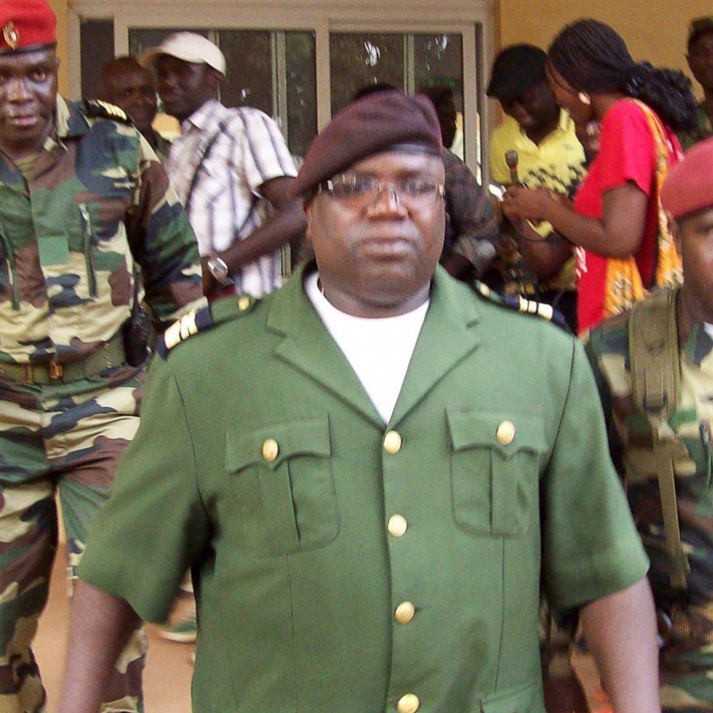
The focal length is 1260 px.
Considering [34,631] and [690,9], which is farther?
[690,9]

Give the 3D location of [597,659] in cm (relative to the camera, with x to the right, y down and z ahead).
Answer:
(34, 43, 179)

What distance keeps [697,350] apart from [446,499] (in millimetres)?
618

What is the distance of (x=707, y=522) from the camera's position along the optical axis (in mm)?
2014

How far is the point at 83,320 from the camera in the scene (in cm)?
301

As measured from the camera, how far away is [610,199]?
3.14 meters

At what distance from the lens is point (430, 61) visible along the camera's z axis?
6474mm

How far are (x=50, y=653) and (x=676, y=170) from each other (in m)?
3.30

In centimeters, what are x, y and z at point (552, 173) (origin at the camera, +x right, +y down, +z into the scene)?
(65, -60, 417)

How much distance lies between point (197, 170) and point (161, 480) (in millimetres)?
2437

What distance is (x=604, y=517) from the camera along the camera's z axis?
178cm

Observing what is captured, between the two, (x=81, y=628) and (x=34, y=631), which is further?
(x=34, y=631)

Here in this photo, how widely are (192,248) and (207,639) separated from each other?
166 cm

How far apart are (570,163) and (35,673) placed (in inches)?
90.9

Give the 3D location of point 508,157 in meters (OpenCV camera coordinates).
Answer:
(0.45, -0.58, 3.71)

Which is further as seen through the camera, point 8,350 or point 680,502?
point 8,350

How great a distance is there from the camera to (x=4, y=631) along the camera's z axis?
3.01m

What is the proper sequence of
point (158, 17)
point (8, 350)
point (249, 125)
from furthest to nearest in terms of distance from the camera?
point (158, 17), point (249, 125), point (8, 350)

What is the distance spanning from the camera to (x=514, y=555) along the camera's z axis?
1717 millimetres

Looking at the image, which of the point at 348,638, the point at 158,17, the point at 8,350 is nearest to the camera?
the point at 348,638

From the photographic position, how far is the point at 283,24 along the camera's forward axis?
6274mm

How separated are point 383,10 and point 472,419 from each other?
5012 millimetres

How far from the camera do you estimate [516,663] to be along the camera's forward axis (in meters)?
1.74
